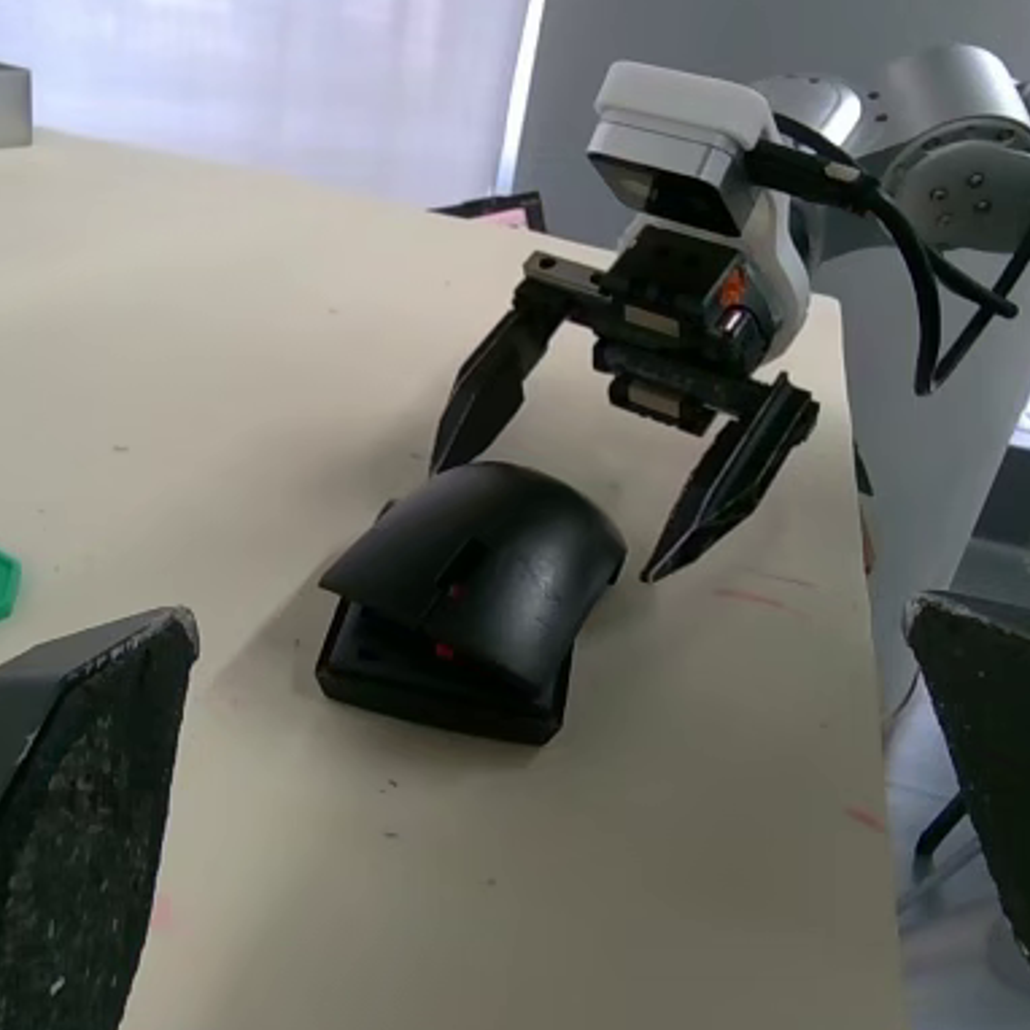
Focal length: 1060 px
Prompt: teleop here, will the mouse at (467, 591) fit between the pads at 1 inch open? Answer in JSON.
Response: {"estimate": false}

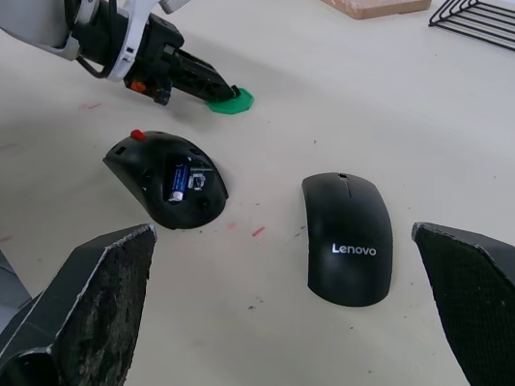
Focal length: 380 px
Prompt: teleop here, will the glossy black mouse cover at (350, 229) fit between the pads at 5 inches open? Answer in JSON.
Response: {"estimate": true}

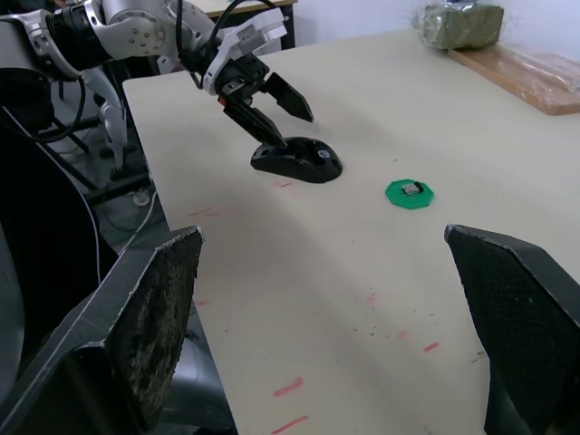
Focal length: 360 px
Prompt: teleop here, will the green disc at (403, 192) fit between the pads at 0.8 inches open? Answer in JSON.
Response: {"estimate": false}

